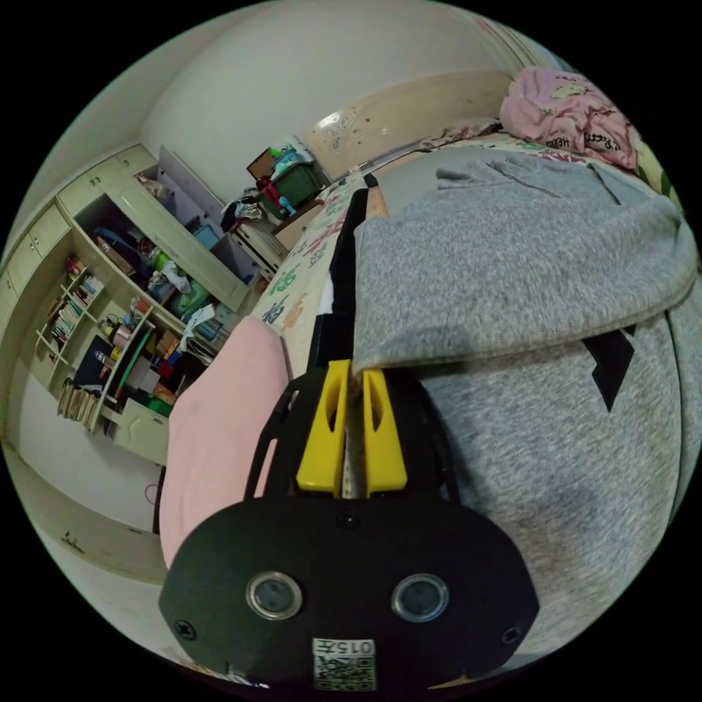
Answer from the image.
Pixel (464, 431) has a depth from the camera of 12 centimeters.
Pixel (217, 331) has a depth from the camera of 201 centimeters.
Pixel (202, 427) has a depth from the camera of 26 centimeters.
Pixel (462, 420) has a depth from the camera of 12 centimeters.
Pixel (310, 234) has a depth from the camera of 81 centimeters.
